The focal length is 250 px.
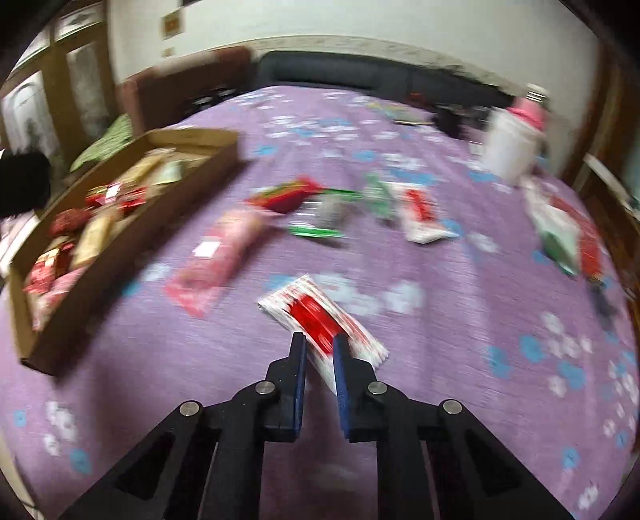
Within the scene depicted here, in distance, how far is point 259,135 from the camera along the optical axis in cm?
29.8

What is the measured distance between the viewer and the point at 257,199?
19.0 cm

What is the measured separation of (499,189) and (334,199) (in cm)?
24.7

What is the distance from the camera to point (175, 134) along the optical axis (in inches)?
10.15

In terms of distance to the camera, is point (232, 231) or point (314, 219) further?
point (314, 219)

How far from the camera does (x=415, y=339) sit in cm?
13.5

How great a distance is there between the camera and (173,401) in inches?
4.25

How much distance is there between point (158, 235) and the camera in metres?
0.181

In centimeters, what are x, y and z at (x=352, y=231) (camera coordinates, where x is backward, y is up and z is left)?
(-18.6, 3.5, -2.8)

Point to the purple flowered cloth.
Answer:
(485, 390)

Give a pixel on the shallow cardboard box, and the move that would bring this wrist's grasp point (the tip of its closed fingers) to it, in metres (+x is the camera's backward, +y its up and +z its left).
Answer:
[132,240], offset (-0.023, 0.065, 0.146)

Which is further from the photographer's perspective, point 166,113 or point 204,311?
point 166,113

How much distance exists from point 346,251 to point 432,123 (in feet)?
1.311

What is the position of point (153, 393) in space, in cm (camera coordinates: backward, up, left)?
(-10.8, -6.9, 9.5)

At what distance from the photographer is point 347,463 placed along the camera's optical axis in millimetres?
95

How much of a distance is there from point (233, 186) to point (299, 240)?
0.332ft

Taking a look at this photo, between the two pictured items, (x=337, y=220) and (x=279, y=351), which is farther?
(x=337, y=220)

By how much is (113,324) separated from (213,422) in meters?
0.134

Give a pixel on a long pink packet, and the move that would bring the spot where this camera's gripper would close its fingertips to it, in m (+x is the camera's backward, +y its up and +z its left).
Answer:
(217, 256), offset (-0.021, 0.049, 0.065)

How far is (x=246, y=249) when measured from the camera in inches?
6.84
